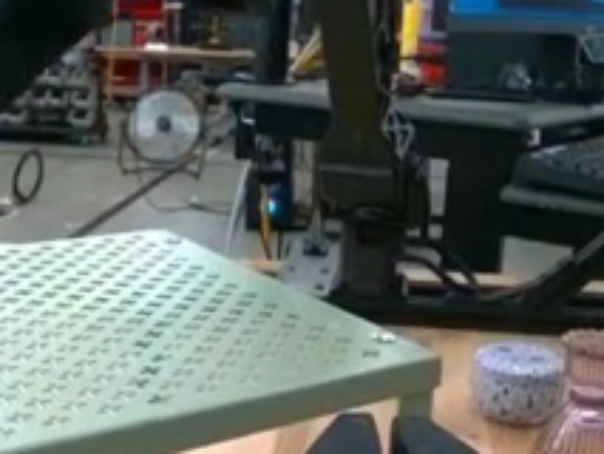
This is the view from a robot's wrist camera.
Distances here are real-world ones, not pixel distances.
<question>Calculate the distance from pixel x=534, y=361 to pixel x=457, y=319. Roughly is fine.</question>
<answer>That's roughly 16 centimeters.</answer>
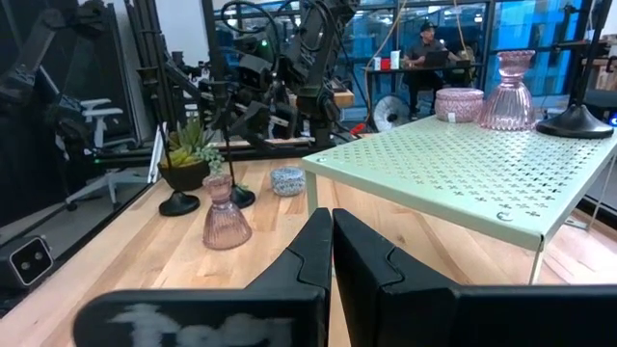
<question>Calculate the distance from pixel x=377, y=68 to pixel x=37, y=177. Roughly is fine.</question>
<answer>That's roughly 339 centimeters.</answer>
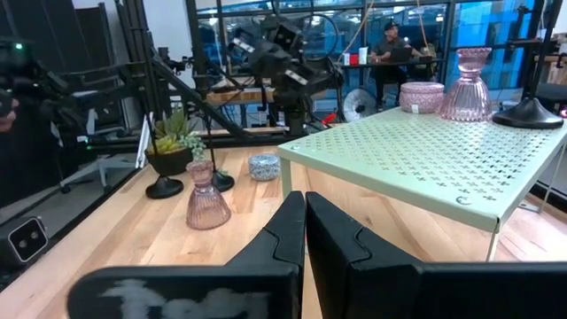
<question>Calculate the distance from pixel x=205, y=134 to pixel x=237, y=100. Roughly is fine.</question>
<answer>That's roughly 99 centimeters.</answer>
